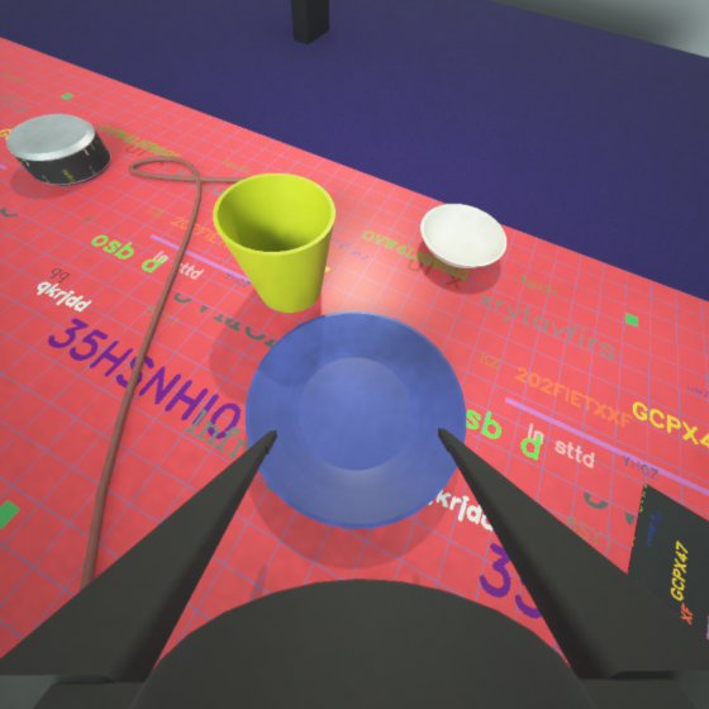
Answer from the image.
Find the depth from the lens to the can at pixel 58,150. 31.0 cm
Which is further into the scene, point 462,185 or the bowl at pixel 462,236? point 462,185
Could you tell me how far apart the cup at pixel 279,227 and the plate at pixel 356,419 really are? 18.7 cm
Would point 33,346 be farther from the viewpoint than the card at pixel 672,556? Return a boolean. true
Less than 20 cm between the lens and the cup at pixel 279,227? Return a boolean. false
